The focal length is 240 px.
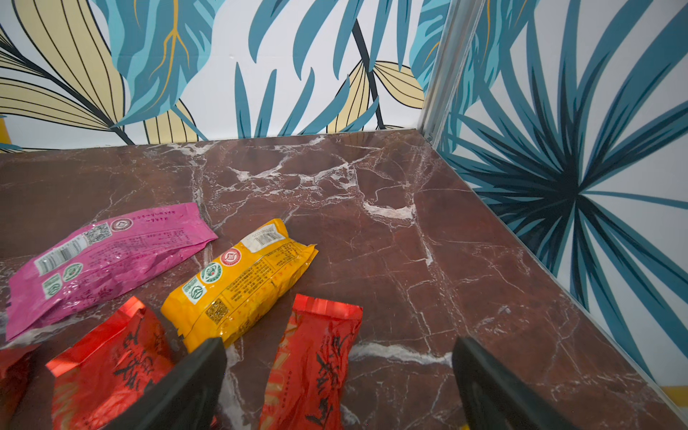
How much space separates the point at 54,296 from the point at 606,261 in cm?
49.0

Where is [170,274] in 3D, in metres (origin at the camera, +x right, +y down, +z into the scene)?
(-0.156, 0.055, 0.225)

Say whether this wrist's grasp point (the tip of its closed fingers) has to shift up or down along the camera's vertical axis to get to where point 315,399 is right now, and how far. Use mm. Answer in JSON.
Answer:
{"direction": "down", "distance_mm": 50}

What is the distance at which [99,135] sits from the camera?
14.84 inches

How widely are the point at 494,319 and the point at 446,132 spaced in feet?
1.169

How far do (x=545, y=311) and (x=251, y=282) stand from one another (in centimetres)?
25.8

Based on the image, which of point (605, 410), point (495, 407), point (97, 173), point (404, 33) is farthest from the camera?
point (404, 33)

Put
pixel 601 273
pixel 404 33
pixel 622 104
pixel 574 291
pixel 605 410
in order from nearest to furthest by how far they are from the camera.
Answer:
1. pixel 605 410
2. pixel 622 104
3. pixel 601 273
4. pixel 574 291
5. pixel 404 33

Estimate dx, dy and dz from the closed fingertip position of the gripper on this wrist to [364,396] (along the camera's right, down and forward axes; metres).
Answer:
(0.018, 0.069, 0.072)

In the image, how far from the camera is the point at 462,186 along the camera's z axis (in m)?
0.341

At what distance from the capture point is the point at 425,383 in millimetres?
175

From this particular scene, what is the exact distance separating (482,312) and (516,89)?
0.282 metres

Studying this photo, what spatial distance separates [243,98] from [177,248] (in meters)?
0.267

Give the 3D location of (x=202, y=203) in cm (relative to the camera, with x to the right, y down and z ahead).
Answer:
(-16.1, -0.9, 28.9)

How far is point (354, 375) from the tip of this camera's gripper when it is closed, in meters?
0.102

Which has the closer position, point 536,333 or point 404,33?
point 536,333

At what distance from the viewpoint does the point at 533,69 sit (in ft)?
0.979

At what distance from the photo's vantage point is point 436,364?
0.184m

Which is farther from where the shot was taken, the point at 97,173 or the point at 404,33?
the point at 404,33

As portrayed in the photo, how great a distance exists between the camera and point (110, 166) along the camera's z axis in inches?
12.81

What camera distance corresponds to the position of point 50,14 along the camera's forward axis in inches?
11.40

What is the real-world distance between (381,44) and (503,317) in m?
0.393

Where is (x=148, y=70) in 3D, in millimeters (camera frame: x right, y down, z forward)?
(-269, -186, 343)

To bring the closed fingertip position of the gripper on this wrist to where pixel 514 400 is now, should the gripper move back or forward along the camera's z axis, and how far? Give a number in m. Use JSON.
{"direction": "back", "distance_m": 0.030}

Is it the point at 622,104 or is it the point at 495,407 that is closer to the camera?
the point at 495,407

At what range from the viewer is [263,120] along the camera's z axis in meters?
0.423

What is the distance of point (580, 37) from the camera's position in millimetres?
250
